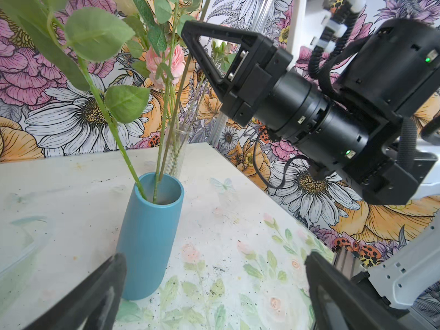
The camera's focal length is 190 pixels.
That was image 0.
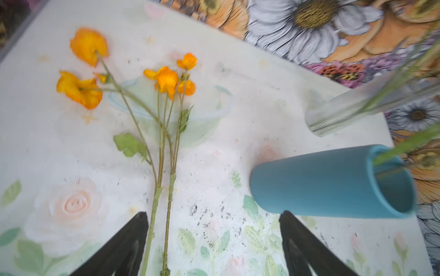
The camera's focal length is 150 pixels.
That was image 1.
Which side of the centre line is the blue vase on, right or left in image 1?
right

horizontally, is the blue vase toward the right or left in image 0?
left

